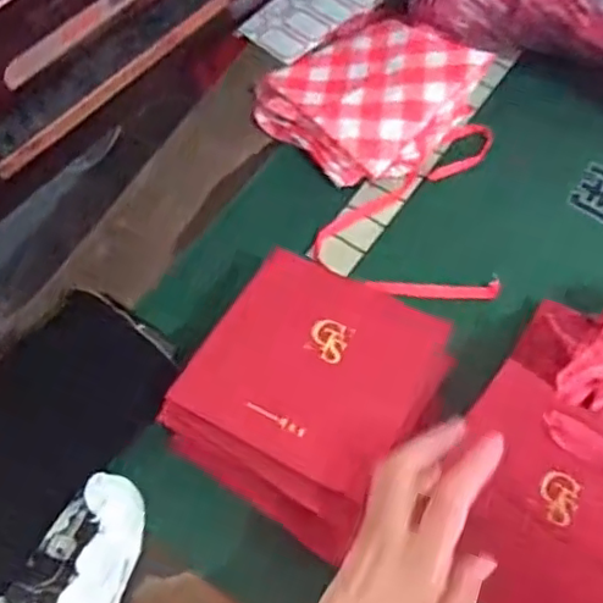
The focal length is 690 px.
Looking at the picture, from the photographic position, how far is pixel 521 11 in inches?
22.46

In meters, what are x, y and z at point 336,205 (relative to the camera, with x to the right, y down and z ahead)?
(0.029, -0.081, 0.579)

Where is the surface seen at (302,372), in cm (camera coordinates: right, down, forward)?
(0.0, 4.6, 44.8)

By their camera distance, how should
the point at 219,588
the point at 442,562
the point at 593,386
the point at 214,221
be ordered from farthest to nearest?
the point at 214,221
the point at 219,588
the point at 593,386
the point at 442,562

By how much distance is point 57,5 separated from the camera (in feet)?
1.295

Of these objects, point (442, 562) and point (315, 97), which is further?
point (315, 97)

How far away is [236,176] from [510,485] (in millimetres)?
335

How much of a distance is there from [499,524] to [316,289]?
193 millimetres

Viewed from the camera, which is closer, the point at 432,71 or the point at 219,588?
the point at 219,588

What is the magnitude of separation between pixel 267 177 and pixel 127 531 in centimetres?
30.2

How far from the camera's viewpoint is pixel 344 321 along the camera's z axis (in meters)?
0.471

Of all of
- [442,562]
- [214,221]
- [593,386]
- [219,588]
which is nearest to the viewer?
[442,562]

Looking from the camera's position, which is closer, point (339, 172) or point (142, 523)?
point (142, 523)

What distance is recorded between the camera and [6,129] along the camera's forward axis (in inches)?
17.08

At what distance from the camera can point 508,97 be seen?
0.633 metres

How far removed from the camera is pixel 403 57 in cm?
58.9

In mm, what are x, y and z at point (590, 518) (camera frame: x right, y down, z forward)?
(168, 126, 400)

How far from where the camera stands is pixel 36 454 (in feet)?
1.556

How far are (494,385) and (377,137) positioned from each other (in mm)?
243

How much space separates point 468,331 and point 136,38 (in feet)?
1.064

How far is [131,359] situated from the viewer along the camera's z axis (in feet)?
1.624

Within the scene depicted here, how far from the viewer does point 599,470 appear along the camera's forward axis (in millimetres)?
395

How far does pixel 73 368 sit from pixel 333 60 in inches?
13.51
